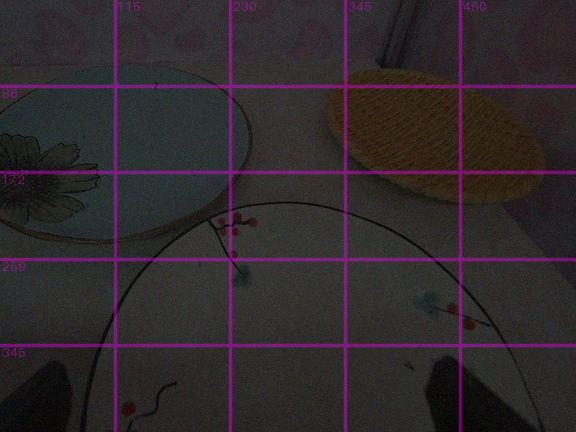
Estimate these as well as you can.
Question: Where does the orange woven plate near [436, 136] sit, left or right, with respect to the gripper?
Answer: right

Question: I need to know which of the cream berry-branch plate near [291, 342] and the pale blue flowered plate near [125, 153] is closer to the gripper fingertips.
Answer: cream berry-branch plate

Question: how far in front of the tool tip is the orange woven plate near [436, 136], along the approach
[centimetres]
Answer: 23.4

